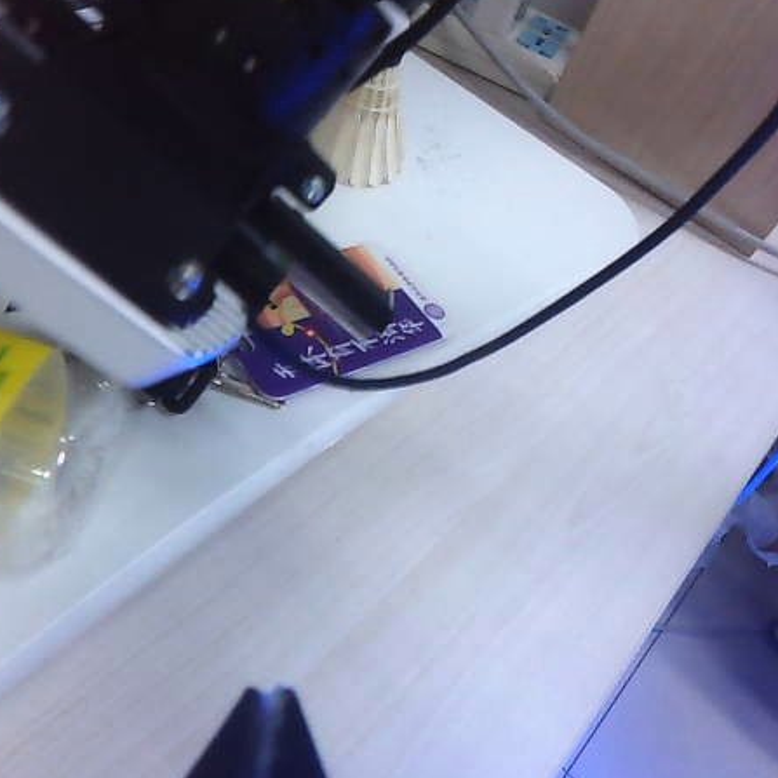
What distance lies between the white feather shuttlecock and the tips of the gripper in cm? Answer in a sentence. Measured from the fingertips, the white feather shuttlecock is 36.3 centimetres away.
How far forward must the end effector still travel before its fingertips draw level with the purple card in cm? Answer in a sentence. Only counting the approach direction, the purple card is forward of the fingertip plane by 24.7 centimetres.
